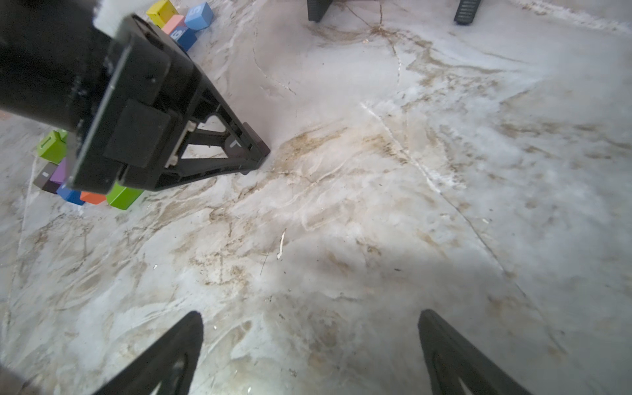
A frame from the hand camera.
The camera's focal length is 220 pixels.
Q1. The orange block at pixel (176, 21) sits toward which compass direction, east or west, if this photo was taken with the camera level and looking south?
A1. east

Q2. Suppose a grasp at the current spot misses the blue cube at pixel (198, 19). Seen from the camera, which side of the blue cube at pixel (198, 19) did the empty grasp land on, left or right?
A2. right

